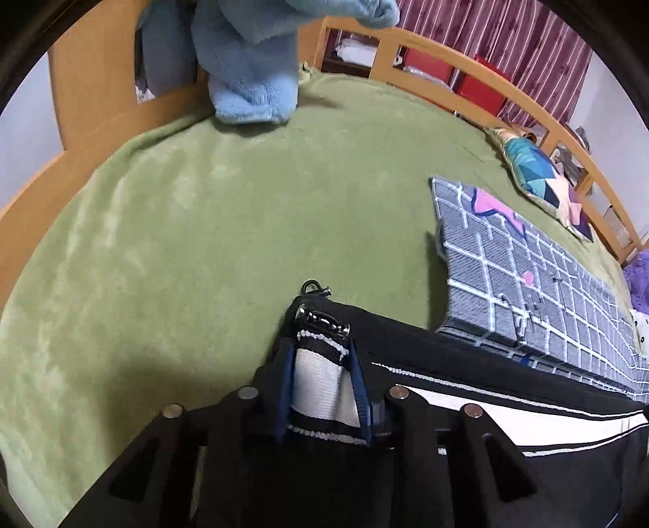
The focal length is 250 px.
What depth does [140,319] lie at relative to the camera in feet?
0.393

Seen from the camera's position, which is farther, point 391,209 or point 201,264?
point 391,209

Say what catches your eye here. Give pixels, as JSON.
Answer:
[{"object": "blue plush", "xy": [252, 60]}]

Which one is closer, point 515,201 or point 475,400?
point 475,400

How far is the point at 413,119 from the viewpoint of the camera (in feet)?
1.535

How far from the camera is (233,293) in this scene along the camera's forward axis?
0.479 ft

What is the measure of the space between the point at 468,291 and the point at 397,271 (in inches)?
2.19

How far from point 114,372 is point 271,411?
104 millimetres

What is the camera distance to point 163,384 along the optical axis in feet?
0.345

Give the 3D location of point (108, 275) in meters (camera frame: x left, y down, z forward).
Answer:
(0.147, -0.004, 0.127)

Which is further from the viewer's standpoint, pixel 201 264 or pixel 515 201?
pixel 515 201

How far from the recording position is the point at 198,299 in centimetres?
13.8

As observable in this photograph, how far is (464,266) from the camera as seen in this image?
0.545 ft

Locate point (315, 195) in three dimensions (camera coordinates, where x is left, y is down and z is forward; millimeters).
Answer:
(5, -77, 216)

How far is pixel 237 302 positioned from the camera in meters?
0.143

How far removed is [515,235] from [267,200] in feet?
1.060

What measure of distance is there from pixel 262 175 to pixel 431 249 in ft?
0.556

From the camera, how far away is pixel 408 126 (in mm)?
428
